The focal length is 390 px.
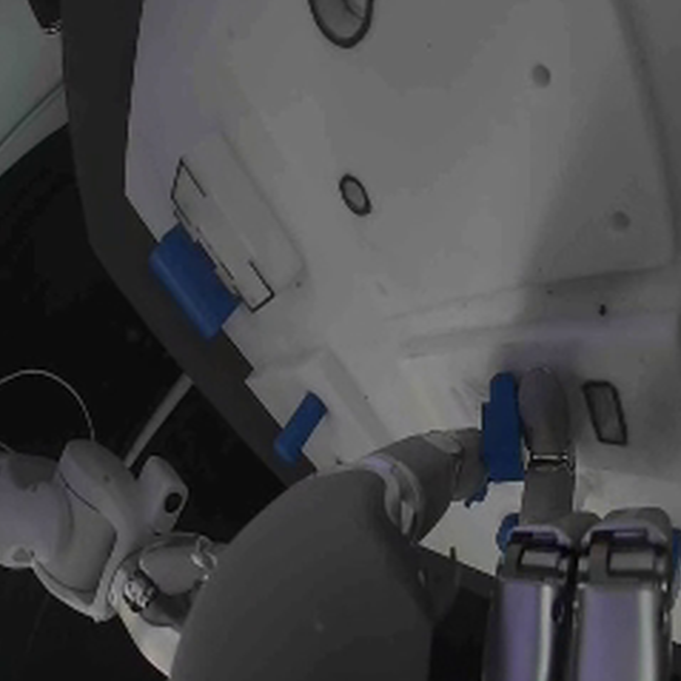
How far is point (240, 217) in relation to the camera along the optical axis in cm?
17.7

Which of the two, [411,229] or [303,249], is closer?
[411,229]

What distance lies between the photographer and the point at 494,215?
3.64 inches

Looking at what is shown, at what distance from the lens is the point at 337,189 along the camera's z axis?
0.13 meters

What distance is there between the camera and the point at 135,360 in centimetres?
140.3

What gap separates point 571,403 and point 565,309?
0.03 m

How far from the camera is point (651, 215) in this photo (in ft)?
0.20

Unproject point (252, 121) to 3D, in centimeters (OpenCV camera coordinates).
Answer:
(-3.9, -7.1, 15.8)

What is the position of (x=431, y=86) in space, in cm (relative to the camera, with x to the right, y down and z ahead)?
(1.8, -4.8, 8.6)

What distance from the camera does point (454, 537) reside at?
0.27 m

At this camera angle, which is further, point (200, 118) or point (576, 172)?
point (200, 118)

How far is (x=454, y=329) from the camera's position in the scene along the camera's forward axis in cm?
14.1

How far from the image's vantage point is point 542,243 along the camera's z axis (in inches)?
3.38

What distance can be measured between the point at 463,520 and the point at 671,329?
194mm

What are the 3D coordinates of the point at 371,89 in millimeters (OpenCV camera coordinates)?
(5, -53, 99)

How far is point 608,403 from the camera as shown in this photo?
3.66 inches

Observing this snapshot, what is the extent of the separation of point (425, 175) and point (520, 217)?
27 millimetres

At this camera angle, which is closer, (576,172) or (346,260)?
(576,172)

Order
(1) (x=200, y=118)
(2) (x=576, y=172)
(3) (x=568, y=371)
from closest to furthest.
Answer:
1. (2) (x=576, y=172)
2. (3) (x=568, y=371)
3. (1) (x=200, y=118)

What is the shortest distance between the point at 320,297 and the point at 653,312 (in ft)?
0.49

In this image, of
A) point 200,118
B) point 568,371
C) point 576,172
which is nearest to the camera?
point 576,172

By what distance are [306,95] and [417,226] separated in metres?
0.05

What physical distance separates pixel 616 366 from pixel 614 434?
2.4 cm
